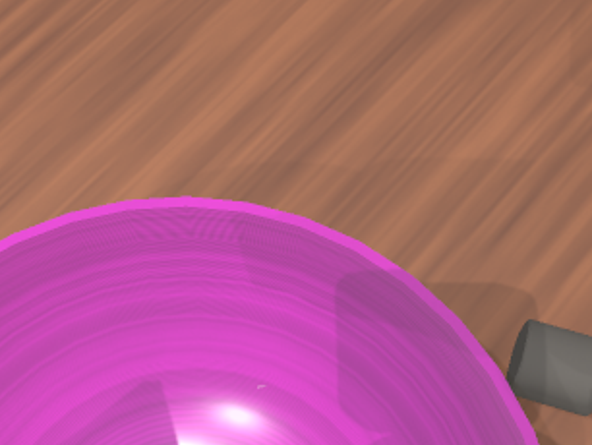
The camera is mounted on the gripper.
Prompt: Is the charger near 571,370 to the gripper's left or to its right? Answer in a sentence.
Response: Measured against the claw, the charger near 571,370 lies right.

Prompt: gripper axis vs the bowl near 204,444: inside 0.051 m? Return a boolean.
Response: false

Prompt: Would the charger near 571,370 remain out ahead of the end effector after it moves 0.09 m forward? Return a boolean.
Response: true

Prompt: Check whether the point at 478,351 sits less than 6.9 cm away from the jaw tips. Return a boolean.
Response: false

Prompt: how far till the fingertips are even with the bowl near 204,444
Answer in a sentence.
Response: In the gripper's forward direction, the gap from the tips to the bowl near 204,444 measures 13.1 cm.

